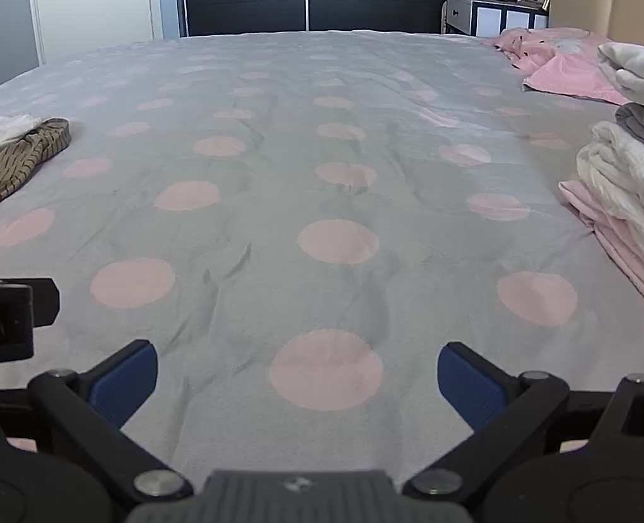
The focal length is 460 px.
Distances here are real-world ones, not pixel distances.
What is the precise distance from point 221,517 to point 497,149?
25.46 inches

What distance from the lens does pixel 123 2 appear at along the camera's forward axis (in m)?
2.19

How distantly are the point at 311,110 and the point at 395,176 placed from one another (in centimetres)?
27.7

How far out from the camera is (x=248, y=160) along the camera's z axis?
570 mm

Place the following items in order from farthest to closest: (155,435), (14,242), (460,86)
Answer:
(460,86) > (14,242) > (155,435)

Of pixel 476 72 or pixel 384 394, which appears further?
pixel 476 72

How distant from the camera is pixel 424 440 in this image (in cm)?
25.3

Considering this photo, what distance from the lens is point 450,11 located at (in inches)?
76.08

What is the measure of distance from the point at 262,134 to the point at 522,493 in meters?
0.64

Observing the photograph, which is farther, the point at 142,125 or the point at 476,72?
the point at 476,72

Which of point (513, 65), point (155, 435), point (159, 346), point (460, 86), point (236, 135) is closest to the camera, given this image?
point (155, 435)

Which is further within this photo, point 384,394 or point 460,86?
point 460,86

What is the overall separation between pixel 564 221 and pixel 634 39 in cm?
102.8

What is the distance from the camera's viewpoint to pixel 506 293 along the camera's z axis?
1.176ft

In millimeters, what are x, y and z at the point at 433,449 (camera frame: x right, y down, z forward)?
(63, 106, 248)

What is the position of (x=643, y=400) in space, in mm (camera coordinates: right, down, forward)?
(64, 28, 75)

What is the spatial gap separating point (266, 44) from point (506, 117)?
2.805ft

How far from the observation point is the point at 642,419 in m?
0.07

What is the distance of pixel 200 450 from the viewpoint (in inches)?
9.72

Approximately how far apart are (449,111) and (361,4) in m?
1.86

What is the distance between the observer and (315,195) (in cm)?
49.2

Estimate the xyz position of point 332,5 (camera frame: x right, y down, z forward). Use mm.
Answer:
(66, -1357, 2259)

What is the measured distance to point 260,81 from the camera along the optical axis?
91.7cm
